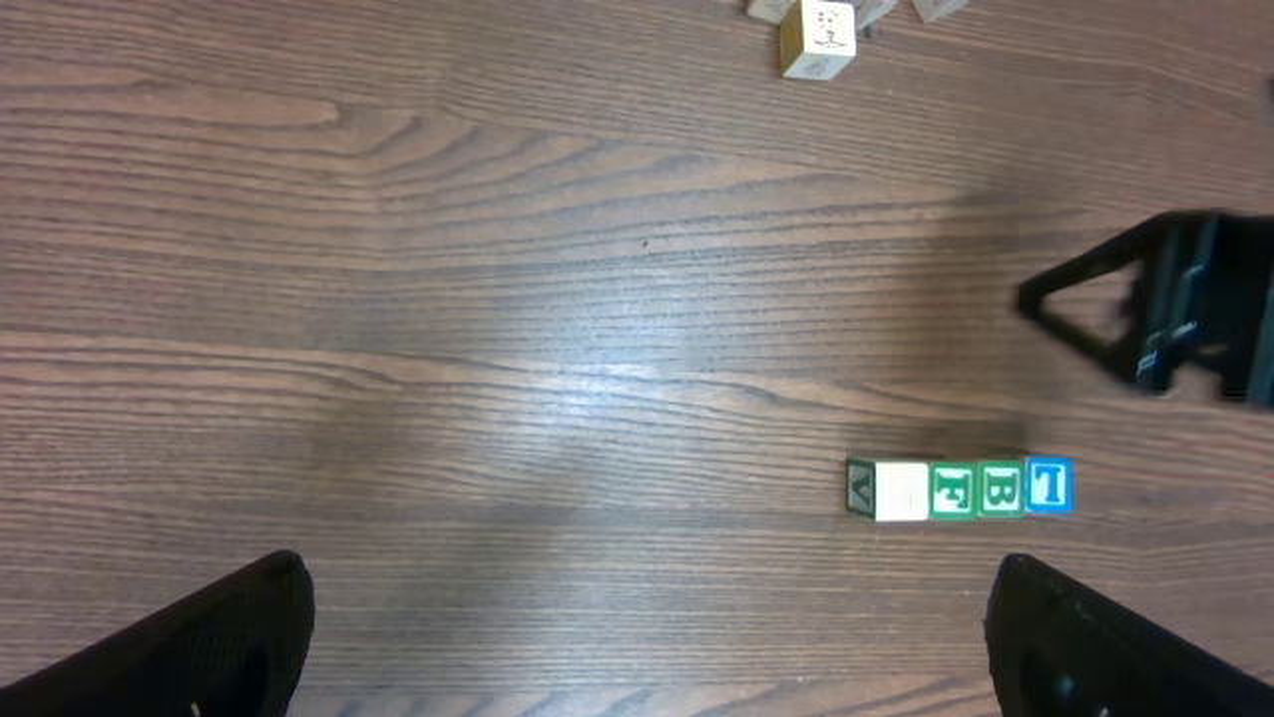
how wide would u say the cube at (886, 484) is
Give it in centimetres. Use a full sentence.
=> To fit around the cube at (886, 484), the fingers should spread 4.0 cm.
